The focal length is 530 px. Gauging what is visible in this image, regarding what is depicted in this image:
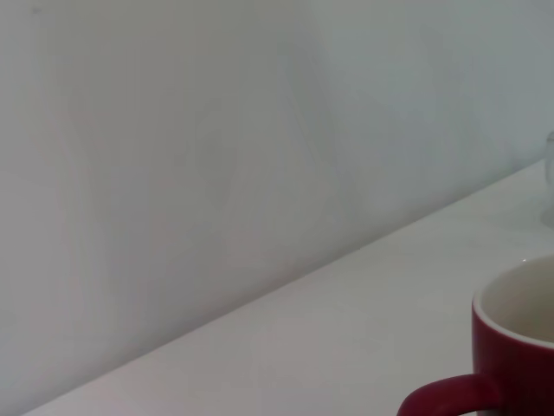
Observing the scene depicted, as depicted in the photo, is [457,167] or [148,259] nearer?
[148,259]

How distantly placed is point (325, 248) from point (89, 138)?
0.911 feet

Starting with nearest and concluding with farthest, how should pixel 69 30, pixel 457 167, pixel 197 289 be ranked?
pixel 69 30 < pixel 197 289 < pixel 457 167

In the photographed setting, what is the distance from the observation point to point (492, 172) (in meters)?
0.696

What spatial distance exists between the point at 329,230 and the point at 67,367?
297mm

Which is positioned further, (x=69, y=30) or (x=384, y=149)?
(x=384, y=149)

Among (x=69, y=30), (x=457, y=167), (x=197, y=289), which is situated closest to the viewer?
(x=69, y=30)

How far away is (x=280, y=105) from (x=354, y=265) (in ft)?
0.610

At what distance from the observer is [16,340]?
44.1 cm

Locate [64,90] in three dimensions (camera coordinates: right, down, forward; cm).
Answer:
(-16.5, -9.6, 42.5)

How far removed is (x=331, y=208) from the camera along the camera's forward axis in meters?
0.588

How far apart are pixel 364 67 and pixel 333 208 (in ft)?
0.522

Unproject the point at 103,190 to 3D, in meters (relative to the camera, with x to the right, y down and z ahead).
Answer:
(-0.145, -0.017, 0.459)

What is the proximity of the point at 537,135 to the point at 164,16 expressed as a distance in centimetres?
53.0

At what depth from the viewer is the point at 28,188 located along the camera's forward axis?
41.8 cm

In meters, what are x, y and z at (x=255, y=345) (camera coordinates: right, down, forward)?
(-0.013, 0.117, 0.458)

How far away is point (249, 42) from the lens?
51.2 cm

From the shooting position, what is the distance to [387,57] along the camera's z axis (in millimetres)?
595

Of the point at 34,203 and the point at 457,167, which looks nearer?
the point at 34,203

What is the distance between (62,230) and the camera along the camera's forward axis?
444 mm

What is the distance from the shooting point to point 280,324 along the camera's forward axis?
18.98 inches

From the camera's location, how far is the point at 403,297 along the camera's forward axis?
1.508 ft

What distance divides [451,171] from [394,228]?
10.7 cm
